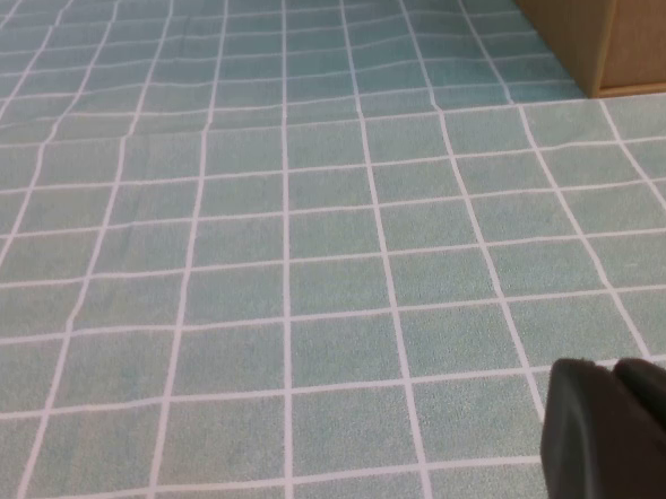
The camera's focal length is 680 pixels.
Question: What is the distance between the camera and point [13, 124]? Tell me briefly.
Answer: The distance from the camera to point [13, 124] is 25.8 centimeters.

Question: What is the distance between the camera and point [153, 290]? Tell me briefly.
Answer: The distance from the camera to point [153, 290] is 17.6 centimeters.

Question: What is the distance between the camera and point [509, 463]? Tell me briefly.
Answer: The distance from the camera to point [509, 463] is 13.0 centimeters.

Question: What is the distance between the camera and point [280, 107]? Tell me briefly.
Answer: The distance from the camera to point [280, 107] is 25.1 centimeters.

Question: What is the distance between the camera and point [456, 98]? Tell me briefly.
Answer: The distance from the camera to point [456, 98] is 24.7 centimeters.

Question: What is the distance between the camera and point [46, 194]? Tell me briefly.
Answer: The distance from the camera to point [46, 194] is 22.0 centimeters.

